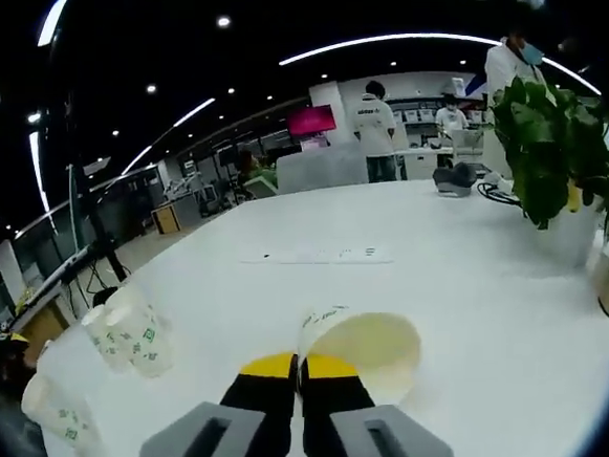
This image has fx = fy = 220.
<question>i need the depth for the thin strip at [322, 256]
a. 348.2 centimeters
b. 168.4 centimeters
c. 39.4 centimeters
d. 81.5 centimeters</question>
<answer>c</answer>
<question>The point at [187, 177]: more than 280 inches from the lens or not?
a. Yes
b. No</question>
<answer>b</answer>
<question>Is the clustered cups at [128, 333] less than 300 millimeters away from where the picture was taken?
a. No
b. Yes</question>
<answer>b</answer>
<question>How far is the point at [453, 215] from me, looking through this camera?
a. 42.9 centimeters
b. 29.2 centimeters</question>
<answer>a</answer>
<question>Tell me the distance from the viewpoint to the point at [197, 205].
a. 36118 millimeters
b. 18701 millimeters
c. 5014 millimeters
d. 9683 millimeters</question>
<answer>c</answer>
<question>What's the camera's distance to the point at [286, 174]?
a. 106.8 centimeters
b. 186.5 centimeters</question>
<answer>a</answer>
